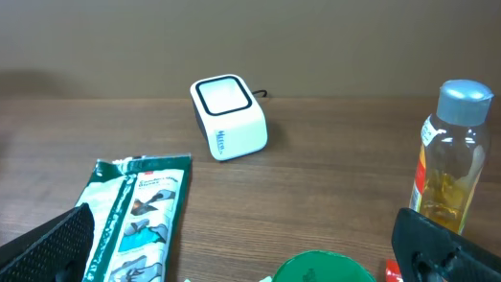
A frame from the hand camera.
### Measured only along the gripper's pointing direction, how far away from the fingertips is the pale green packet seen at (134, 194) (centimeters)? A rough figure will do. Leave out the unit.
23

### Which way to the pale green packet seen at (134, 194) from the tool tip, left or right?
left

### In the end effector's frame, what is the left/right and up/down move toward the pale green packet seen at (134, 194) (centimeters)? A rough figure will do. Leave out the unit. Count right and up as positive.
(-13, -18)

